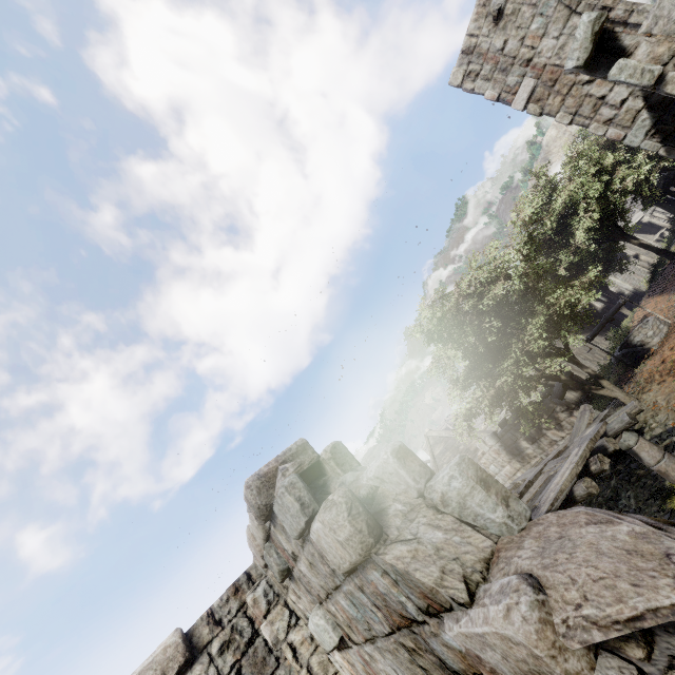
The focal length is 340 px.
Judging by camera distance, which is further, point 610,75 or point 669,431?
point 669,431

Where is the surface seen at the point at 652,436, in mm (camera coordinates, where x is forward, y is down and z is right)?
(9633, 2815, 8986)

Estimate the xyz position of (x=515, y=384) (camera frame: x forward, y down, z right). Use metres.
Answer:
(10.41, 1.45, 5.48)

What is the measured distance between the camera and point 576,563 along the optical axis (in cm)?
137

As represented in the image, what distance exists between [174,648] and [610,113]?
13321mm

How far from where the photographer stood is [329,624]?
340cm

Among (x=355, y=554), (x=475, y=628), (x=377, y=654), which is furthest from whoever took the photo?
(x=377, y=654)

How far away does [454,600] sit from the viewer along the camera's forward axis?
1.63 meters

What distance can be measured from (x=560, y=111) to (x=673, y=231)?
85.3ft

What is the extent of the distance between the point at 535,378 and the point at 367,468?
10.0 metres

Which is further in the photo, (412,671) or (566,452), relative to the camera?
(566,452)

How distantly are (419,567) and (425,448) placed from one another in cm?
6693

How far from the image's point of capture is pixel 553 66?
334 inches

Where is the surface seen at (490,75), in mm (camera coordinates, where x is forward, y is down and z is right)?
(9445, -7335, 4295)

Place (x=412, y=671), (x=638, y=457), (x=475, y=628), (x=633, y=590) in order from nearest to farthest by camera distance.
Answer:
(x=633, y=590) < (x=475, y=628) < (x=412, y=671) < (x=638, y=457)

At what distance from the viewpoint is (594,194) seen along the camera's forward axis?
1664 centimetres

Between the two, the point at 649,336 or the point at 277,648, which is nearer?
the point at 277,648

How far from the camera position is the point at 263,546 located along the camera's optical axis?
4.08 metres

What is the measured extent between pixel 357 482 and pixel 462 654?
1.17 metres

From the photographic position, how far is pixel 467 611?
5.16 ft

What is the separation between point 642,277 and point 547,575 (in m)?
40.5

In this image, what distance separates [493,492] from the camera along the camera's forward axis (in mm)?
1891

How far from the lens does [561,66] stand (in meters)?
8.38
